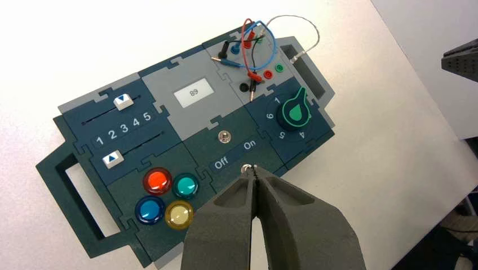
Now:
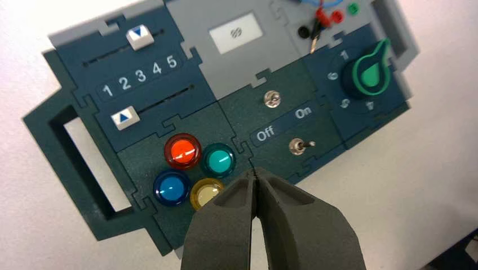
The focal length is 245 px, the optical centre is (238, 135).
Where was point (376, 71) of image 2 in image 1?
[299, 109]
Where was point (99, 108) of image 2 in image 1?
[93, 153]
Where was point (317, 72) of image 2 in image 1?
[257, 114]
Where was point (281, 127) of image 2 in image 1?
[233, 157]
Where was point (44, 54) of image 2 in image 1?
[54, 119]
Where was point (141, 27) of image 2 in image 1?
[124, 94]
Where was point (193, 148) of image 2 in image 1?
[165, 178]
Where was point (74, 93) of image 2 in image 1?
[75, 144]
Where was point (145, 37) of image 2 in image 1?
[126, 101]
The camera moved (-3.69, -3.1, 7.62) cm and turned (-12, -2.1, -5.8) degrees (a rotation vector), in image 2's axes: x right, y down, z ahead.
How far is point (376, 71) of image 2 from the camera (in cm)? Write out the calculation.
Match in image 1: (299, 109)
Lens distortion: small
Corrected for the turn = (299, 109) rotated by (12, 2.1, 5.8) degrees = (317, 62)
Parallax in x = 317 - 376 = -59 px
Pixels from centre = 317 - 238 = 79 px
Depth = (focal length * move right - pixels from centre * move ahead) / parallax = (245 * (-3.69) - 79 * 7.62) / (-59) = (-904.05 - 601.98) / (-59) = -1506.03 / (-59) = 25.5 cm
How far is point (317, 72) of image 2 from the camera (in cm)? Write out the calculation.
Match in image 1: (257, 114)
Lens distortion: small
Corrected for the turn = (257, 114) rotated by (12, 2.1, 5.8) degrees = (272, 63)
Parallax in x = 272 - 317 = -45 px
Pixels from centre = 272 - 238 = 34 px
Depth = (focal length * move right - pixels from centre * move ahead) / parallax = (245 * (-3.69) - 34 * 7.62) / (-45) = (-904.05 - 259.08) / (-45) = -1163.13 / (-45) = 25.8 cm
